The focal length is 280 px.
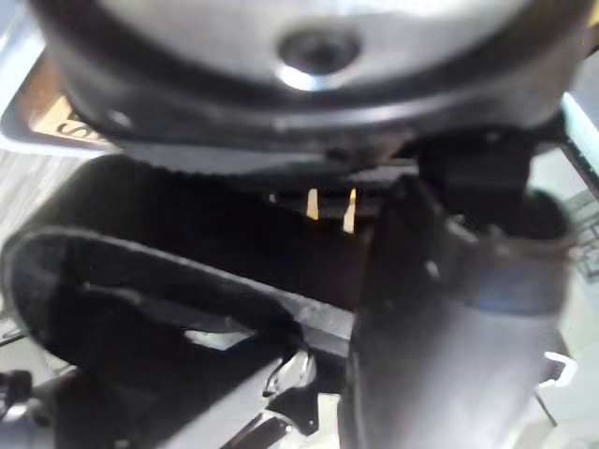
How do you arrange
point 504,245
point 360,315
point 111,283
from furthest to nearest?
point 111,283 → point 360,315 → point 504,245

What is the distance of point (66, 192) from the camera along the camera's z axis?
8.8 cm

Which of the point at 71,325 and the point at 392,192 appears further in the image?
the point at 71,325

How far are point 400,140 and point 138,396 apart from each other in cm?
13.0

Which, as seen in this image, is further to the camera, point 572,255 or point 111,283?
point 111,283

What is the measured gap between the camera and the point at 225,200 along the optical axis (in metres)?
0.100

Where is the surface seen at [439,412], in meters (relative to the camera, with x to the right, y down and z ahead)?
(0.026, 0.035, 0.057)

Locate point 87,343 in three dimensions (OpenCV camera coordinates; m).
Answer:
(-0.089, 0.042, 0.111)

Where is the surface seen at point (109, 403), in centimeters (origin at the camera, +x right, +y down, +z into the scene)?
(-7.8, 6.3, 10.7)

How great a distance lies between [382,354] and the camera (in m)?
0.066

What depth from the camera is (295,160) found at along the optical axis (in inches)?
2.14

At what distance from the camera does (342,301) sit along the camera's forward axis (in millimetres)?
101

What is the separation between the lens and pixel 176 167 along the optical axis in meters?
0.060

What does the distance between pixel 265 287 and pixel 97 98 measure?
0.066 m

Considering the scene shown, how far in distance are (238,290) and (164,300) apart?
0.031 meters

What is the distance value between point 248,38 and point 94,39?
0.024 metres

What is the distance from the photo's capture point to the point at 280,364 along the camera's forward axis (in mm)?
114

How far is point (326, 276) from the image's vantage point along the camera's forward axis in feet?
0.339

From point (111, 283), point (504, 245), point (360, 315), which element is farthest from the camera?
point (111, 283)

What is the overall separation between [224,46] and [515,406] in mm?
83

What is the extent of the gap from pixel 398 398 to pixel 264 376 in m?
0.067

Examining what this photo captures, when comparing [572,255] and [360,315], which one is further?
[360,315]

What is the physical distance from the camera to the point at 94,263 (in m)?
0.094
